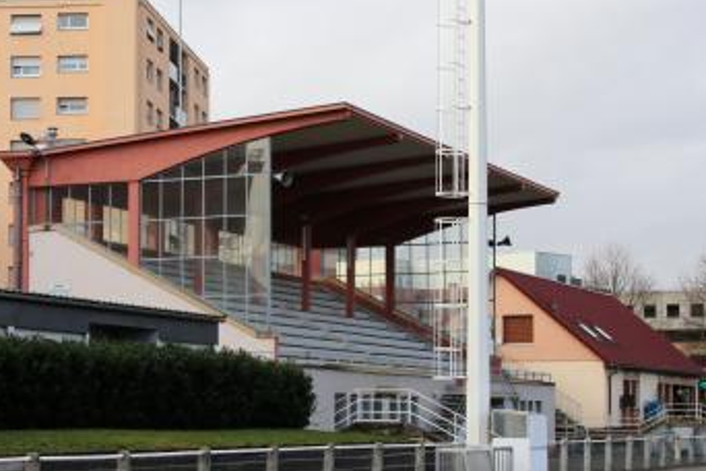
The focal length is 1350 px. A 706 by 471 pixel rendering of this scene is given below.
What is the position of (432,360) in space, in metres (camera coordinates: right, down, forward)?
(3.36, 5.29, 57.10)

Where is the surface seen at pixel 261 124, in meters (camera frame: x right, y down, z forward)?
(-3.10, -3.72, 45.47)

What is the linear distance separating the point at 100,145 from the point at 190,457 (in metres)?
28.5

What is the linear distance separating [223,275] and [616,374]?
28446mm

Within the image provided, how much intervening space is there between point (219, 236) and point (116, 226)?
4.11 meters

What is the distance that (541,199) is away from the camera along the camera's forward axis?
199ft

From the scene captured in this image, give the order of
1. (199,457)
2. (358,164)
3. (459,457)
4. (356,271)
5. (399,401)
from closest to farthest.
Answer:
(199,457) → (459,457) → (399,401) → (358,164) → (356,271)

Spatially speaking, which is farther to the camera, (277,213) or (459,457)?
(277,213)

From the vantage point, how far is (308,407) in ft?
123

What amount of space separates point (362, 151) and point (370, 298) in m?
13.8

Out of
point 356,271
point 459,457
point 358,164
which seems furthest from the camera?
point 356,271

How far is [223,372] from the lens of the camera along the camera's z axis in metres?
34.0

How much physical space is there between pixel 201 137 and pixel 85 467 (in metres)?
28.4

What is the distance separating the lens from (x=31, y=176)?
49121 mm

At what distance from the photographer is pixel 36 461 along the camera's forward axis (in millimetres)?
18020

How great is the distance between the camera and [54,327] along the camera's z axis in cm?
3446

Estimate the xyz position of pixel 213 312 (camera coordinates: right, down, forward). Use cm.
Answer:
(-457, 254, 4393)

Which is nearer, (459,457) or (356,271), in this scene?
(459,457)

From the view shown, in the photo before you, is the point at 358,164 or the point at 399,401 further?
the point at 358,164

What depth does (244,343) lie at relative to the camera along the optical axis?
43544 mm

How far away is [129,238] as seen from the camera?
47080 mm

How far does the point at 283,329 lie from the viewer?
48.2 meters

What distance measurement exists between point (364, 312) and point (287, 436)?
30.0 meters
